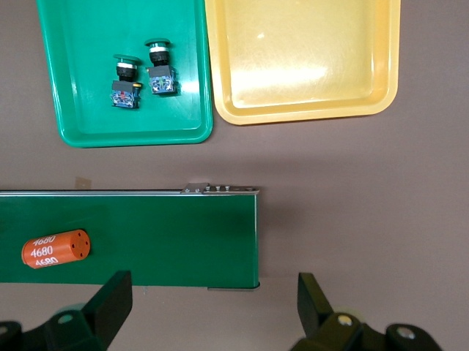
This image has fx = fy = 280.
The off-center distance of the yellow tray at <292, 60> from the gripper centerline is 9.8 centimeters right.
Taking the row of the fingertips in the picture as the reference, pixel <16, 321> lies below it.
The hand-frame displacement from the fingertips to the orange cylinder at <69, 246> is 23.2 centimeters left, 7.2 centimeters down and 24.3 centimeters forward.
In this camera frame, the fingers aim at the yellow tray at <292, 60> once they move up.
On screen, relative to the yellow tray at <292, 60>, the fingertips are lower.
